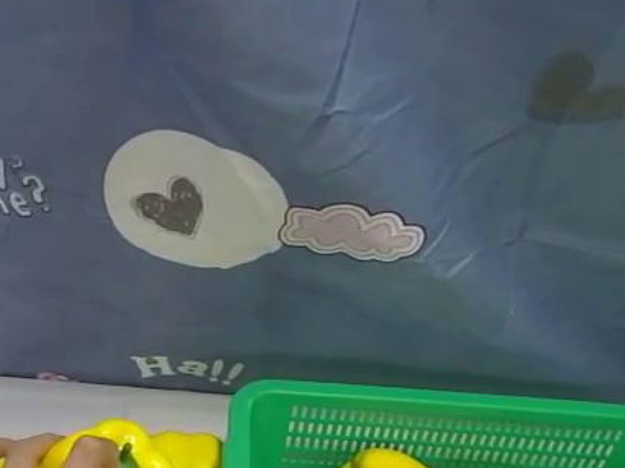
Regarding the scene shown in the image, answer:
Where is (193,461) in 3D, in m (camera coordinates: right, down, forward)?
(-0.084, 0.185, 0.513)

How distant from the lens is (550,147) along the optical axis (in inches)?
19.74

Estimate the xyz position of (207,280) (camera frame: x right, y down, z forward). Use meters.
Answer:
(-0.079, 0.037, 0.552)

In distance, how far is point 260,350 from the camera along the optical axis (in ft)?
2.035

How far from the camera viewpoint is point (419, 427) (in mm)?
618

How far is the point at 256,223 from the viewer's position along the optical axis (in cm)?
49.7

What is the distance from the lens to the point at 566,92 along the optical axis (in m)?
0.464

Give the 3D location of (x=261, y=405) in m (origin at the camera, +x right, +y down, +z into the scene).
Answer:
(-0.035, 0.139, 0.529)

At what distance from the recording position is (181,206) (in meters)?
0.494

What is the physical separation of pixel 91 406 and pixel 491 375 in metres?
0.353

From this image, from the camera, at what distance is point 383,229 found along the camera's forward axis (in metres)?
0.491

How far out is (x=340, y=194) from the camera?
46.8 centimetres

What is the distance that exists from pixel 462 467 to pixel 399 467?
0.081 metres

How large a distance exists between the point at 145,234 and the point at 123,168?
0.061m

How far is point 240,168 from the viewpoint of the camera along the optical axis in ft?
1.511
